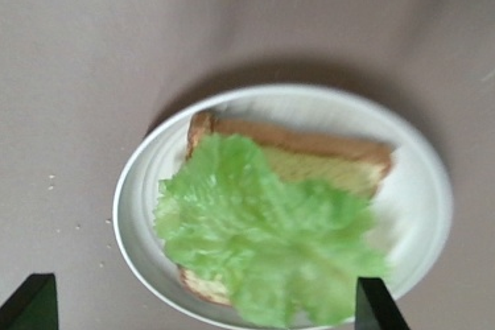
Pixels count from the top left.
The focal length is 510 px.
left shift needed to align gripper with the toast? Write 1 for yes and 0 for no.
0
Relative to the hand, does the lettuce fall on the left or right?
right
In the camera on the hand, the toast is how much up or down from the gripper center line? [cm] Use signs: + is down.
-0.9
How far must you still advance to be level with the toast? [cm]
12.7
